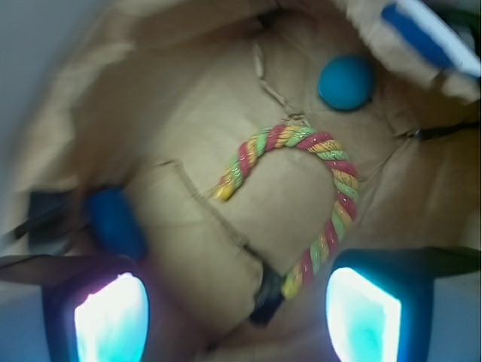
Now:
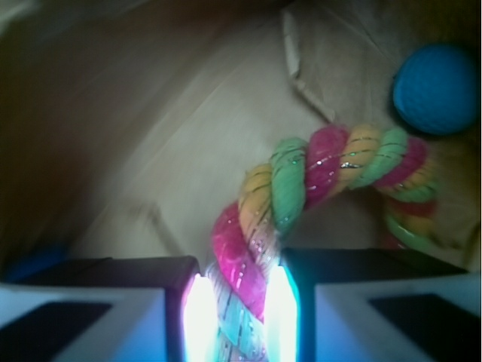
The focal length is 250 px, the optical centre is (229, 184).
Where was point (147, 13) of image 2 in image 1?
[175, 44]
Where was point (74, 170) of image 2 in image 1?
[129, 137]
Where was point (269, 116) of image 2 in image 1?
[247, 102]
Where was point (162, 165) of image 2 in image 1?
[182, 134]
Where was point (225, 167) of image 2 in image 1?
[221, 134]
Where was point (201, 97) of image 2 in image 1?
[206, 91]
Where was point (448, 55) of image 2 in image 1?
[347, 63]
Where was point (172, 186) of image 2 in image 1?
[189, 147]
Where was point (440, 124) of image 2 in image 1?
[344, 104]
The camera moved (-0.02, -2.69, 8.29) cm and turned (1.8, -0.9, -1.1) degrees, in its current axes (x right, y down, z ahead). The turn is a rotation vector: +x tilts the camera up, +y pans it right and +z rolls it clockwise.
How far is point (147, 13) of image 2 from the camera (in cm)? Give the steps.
Match in image 1: (175, 44)
Lens distortion: too large to triangulate
Estimated depth: about 9.9 cm
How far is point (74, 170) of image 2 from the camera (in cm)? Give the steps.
Match in image 1: (129, 137)
Lens distortion: small
Without the rotation = (129, 137) rotated by (-1.8, 0.9, 1.1) degrees = (135, 143)
Shift in x = 135 - 74 = 61 px
Pixels from centre = 135 - 229 = -94 px
Depth = (focal length * move right - pixels from centre * move ahead) / shift = (250 * (-0.02) - (-94) * 8.29) / 61 = (-5 - (-779.26)) / 61 = 774.26 / 61 = 12.7 cm
